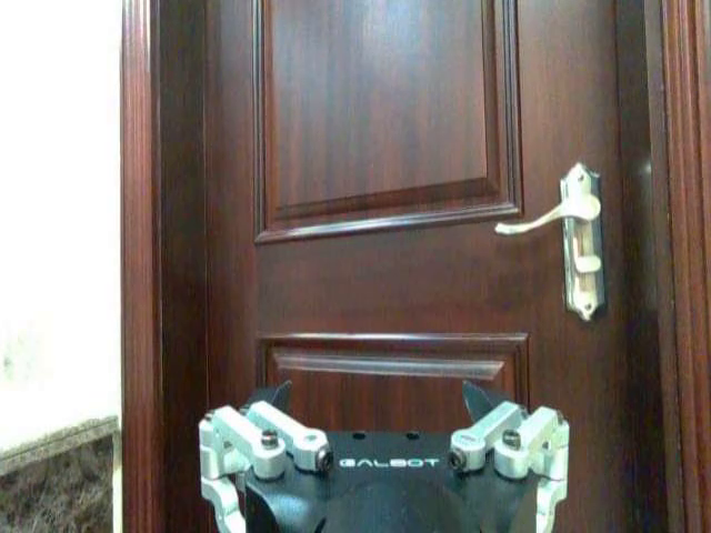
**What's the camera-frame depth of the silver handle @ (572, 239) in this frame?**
459 mm

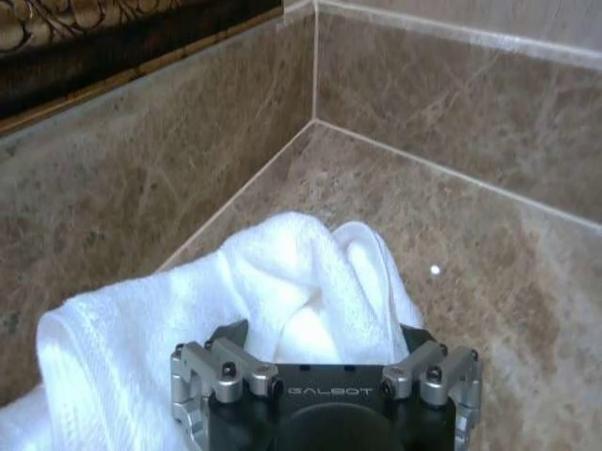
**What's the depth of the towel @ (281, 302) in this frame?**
187 mm

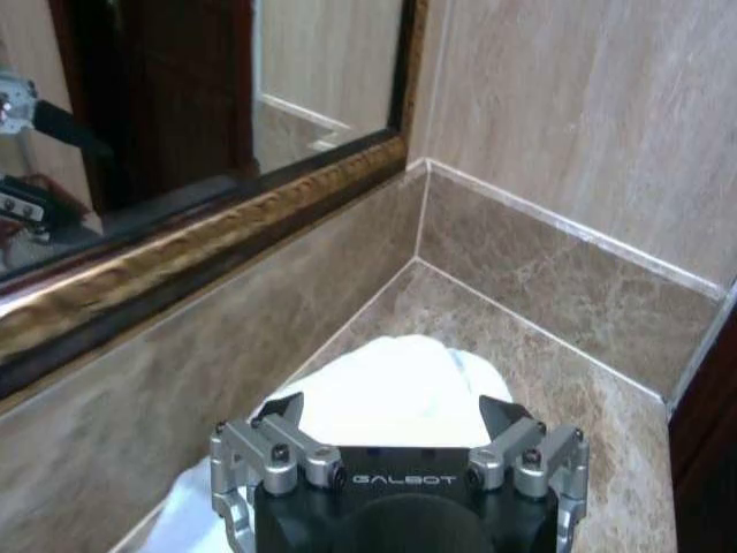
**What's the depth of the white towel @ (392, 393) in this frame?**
315 mm

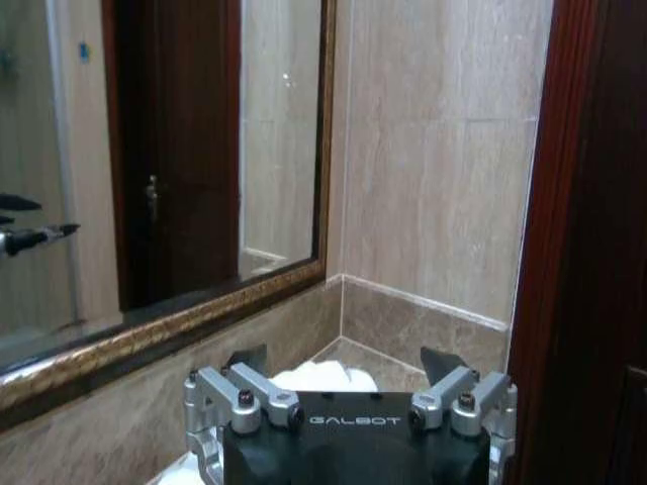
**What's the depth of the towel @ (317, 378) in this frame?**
547 mm

